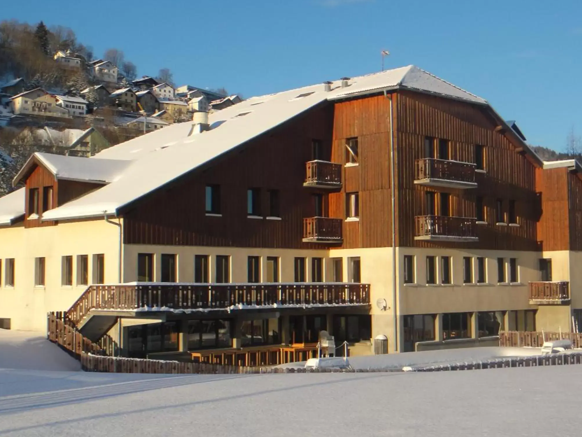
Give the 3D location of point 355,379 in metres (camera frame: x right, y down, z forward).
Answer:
(1.58, 3.95, 21.48)

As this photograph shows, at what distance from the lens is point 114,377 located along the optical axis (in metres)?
22.0

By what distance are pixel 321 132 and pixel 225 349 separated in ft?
34.7

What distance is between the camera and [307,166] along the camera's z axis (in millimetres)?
36757

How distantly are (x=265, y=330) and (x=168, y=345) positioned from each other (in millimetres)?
4432

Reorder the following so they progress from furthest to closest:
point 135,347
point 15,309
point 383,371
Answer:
1. point 15,309
2. point 135,347
3. point 383,371

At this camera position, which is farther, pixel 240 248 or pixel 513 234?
pixel 513 234

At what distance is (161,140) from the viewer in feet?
144

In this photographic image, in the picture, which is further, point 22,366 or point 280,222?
point 280,222

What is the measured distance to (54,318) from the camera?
100 feet

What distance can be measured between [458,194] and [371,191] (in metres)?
4.68

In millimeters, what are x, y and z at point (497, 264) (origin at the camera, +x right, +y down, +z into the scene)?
(9860, 2190, 41258)

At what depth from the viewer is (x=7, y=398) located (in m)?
17.4

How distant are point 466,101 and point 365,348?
1225 centimetres

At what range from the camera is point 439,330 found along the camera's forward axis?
3757 cm

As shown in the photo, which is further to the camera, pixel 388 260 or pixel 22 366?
pixel 388 260

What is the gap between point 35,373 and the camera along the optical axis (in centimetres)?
2273

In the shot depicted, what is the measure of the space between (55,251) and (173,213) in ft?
18.3

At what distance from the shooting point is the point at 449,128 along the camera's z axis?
38937 mm

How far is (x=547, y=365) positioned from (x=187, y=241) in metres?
13.7

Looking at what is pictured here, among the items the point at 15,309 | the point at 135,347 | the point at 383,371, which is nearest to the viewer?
the point at 383,371

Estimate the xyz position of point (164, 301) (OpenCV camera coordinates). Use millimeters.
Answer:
(-4150, 2735, 29043)

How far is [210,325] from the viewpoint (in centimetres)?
3295
